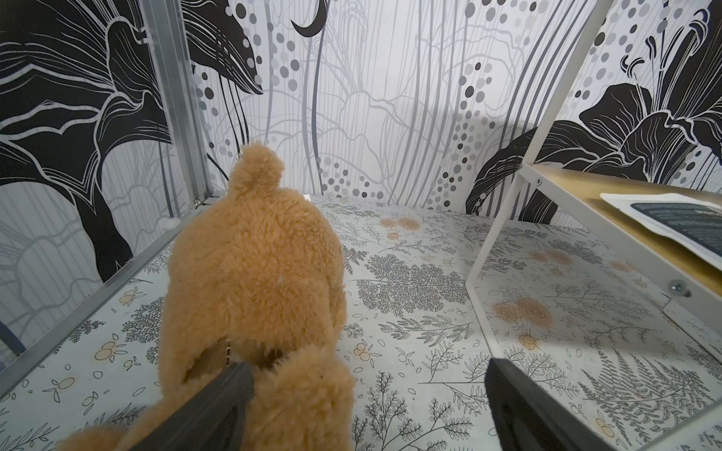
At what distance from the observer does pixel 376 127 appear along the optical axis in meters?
0.455

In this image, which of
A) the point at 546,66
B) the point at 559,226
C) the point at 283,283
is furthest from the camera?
the point at 559,226

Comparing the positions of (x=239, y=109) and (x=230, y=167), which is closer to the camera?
(x=239, y=109)

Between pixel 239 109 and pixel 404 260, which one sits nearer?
pixel 404 260

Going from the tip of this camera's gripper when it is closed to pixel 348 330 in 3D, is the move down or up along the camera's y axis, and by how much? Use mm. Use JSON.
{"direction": "down", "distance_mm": 52}

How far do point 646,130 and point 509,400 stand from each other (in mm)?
636

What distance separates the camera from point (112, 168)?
326 millimetres

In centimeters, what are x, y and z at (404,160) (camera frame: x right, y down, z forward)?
(7.4, -11.7, 48.2)

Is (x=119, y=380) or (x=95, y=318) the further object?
(x=95, y=318)

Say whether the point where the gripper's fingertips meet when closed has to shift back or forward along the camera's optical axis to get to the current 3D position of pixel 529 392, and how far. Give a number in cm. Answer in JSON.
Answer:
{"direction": "back", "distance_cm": 2.2}

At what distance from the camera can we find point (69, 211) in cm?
28.3

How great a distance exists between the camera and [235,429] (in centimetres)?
7.8

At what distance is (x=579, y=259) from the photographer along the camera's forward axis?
17.86 inches

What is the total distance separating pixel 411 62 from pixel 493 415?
0.444 metres

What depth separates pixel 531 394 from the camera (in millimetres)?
73

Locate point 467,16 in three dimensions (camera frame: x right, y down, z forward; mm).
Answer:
(152, -294, 379)

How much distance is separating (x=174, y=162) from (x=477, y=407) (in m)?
0.538

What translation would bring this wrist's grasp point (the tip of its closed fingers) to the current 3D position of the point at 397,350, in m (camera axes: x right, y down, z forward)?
(0.033, 0.068, 0.165)

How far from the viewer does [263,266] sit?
0.143m

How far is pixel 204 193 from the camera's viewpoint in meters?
0.484

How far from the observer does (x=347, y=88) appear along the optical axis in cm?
42.3

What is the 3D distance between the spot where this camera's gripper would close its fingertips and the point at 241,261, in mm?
89

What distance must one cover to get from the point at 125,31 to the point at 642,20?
73.3 cm

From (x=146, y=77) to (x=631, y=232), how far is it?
22.18 inches

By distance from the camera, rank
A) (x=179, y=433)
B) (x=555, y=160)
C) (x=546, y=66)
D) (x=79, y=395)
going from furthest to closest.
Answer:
(x=555, y=160)
(x=546, y=66)
(x=79, y=395)
(x=179, y=433)

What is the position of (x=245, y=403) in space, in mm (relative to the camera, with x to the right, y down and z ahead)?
(-39, 54, 83)

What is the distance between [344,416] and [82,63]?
42.4 centimetres
